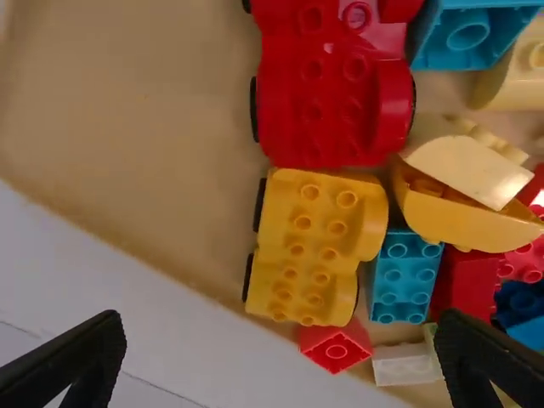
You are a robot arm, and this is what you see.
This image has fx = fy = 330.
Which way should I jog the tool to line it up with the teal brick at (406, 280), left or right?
Right.
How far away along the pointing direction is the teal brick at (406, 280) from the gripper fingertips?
Around 6.9 cm.
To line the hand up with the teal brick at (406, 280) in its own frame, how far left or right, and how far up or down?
6.6 cm right, 3.8 cm down.
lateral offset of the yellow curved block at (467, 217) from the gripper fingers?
8.1 cm right.
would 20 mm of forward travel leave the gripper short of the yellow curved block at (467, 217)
Yep.
